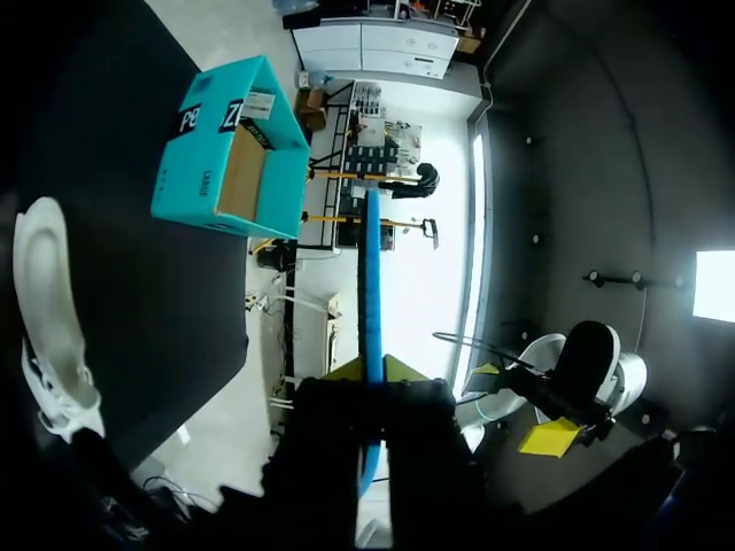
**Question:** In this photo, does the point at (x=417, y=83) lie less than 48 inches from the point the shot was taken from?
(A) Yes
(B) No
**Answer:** B

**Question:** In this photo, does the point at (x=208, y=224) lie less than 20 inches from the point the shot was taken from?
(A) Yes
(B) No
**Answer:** A

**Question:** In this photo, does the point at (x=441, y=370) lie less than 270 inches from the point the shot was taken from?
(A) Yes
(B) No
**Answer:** A

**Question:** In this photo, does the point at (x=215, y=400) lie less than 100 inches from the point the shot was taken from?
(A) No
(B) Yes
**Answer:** B

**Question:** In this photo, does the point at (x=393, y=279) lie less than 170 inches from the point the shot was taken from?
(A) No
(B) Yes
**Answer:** B

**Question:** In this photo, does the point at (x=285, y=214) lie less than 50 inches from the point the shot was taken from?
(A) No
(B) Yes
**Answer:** B

